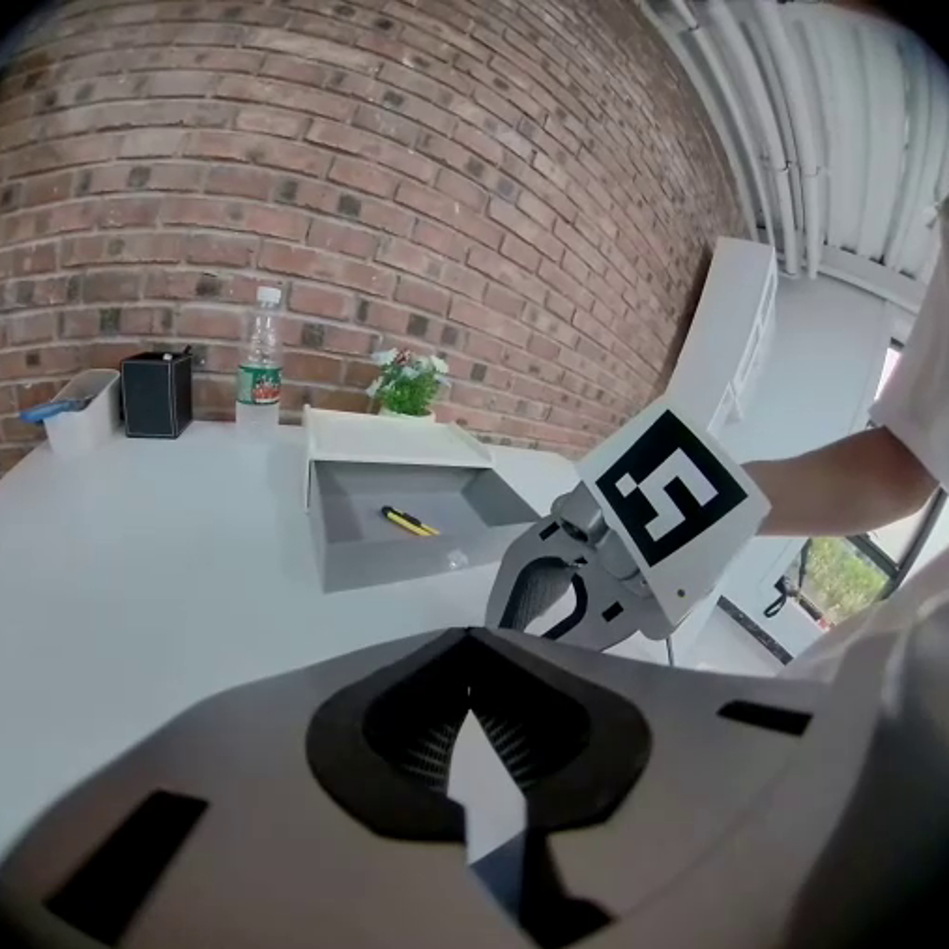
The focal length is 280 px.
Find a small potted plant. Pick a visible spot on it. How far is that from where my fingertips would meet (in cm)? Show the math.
Where the fingertips would meet: pixel (480, 613), depth ≈ 11.0 cm
Small potted plant: pixel (407, 384), depth ≈ 45.6 cm
Ahead = object depth - fingertip depth = 45.6 - 11.0 = 34.6 cm
Right of the fingertips ≈ -9.8 cm
Down from the fingertips ≈ -22.0 cm
Straight-line distance = √(ahead² + right² + down²) = √(34.6² + (-9.8)² + (-22.0)²) = 42.2 cm
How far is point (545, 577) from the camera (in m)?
0.197
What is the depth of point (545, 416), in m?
0.849
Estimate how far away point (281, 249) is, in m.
0.332
